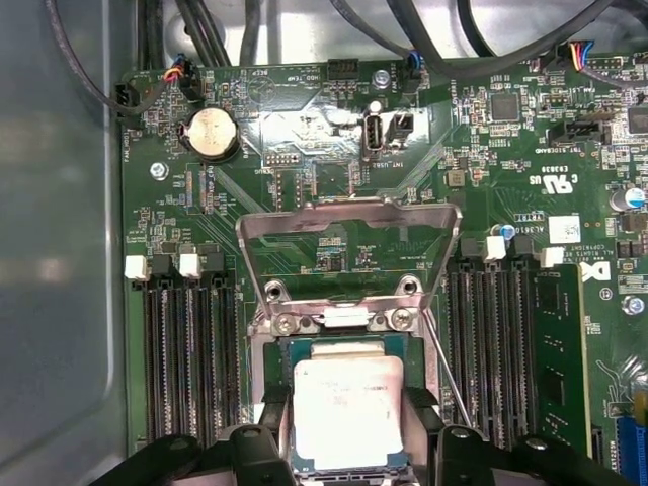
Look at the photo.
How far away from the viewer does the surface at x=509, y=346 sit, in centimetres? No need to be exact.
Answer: The depth is 16 centimetres.
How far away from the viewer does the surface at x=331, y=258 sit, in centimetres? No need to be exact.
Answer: The depth is 17 centimetres.
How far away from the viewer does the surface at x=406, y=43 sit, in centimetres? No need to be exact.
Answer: The depth is 18 centimetres.
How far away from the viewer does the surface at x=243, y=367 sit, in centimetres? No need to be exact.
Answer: The depth is 16 centimetres.
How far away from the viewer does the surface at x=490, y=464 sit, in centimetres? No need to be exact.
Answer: The depth is 9 centimetres.
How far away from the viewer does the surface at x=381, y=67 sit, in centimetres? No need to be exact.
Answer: The depth is 17 centimetres.
